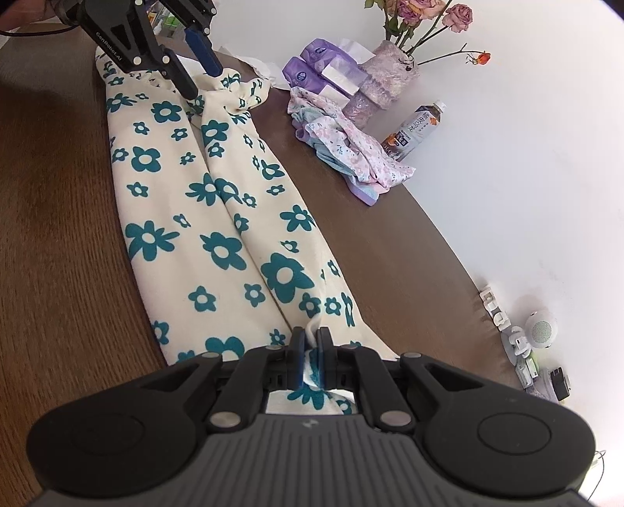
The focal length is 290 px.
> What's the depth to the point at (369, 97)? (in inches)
The depth is 23.4 in.
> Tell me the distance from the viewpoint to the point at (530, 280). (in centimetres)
The camera is 52.1 cm from the point at (530, 280).
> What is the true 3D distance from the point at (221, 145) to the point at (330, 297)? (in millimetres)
Around 155 mm.
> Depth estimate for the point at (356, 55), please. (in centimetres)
Estimated at 49.6 cm.
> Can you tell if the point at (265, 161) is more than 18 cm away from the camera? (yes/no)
yes
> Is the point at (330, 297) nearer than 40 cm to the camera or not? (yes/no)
yes
